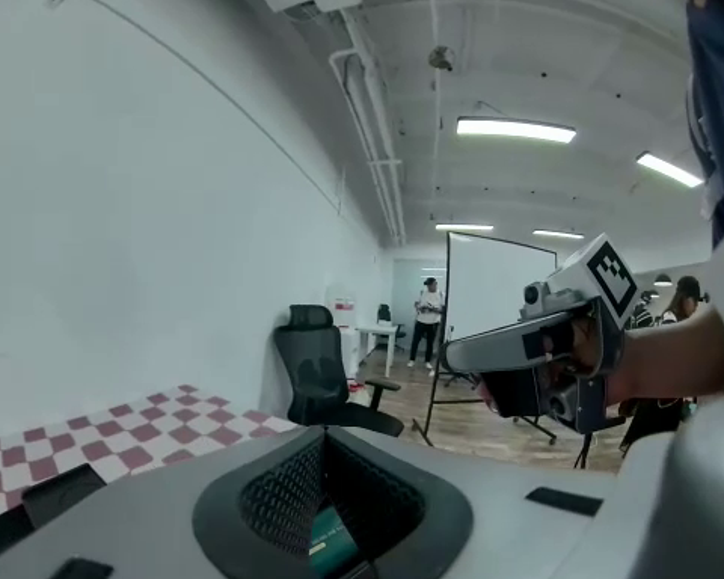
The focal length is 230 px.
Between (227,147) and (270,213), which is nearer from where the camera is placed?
(227,147)

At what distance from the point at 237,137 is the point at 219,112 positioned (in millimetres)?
163

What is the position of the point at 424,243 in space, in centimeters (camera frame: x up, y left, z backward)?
(108.1, -147.2, -534.8)

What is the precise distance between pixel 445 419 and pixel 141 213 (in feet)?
8.759

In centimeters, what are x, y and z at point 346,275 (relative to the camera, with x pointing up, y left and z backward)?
(17.9, 19.2, -281.0)

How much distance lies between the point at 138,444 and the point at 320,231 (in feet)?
6.468

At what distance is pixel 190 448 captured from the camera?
36.2 cm

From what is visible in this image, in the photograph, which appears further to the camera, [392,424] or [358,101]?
[358,101]

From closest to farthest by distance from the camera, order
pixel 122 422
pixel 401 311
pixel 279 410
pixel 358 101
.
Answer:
pixel 122 422
pixel 279 410
pixel 358 101
pixel 401 311

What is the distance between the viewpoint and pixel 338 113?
2468 millimetres

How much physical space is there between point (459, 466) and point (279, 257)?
1.480 m

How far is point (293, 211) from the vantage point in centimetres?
156.4

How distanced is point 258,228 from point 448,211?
16.205ft

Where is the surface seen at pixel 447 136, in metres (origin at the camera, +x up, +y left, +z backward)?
(2.234, -1.293, -3.024)

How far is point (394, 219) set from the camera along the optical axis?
13.899ft

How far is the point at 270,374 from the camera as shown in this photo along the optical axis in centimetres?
129.0

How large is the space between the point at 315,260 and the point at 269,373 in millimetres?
1053

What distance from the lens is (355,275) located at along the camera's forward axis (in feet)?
10.394

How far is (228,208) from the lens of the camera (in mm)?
949

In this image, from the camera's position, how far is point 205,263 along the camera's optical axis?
826 mm

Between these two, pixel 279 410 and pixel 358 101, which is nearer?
pixel 279 410

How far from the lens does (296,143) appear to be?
5.210 feet

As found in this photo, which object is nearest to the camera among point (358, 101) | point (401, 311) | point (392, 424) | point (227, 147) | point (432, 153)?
point (227, 147)
